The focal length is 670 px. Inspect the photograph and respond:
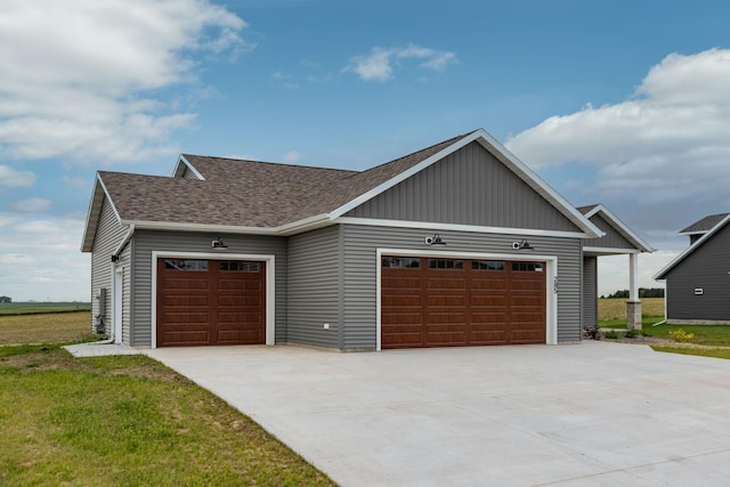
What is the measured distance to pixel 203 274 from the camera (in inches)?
639

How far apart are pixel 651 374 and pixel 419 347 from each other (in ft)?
18.2

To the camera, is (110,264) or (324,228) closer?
(324,228)

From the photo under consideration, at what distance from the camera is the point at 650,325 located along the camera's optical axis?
2916 centimetres

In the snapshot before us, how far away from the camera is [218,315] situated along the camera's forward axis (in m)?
16.4

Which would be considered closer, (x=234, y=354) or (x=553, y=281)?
(x=234, y=354)

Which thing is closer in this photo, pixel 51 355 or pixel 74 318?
pixel 51 355

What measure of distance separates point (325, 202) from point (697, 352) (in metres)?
9.62

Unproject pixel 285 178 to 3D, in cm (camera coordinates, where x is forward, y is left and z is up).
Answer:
(2066, 245, 201)

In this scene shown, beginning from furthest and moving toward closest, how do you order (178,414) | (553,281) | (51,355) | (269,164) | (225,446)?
(269,164) → (553,281) → (51,355) → (178,414) → (225,446)

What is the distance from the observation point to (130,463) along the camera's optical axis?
5.89m

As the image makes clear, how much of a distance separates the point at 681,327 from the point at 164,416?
24.3 metres

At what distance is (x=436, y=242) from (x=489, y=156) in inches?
106

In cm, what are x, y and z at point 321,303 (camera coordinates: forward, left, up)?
(1543, 101, -139)

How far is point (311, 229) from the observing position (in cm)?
1587

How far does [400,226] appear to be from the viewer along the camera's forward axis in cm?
1527

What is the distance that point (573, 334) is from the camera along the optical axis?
1783 cm

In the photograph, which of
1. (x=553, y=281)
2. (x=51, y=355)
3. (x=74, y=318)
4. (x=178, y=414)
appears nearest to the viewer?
(x=178, y=414)

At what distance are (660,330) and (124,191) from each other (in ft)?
66.3

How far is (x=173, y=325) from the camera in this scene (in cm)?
1591

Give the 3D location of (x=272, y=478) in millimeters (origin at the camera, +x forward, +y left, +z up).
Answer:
(5590, 776, -1962)

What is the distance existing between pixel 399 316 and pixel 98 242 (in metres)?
11.9

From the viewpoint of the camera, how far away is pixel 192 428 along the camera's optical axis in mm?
7215
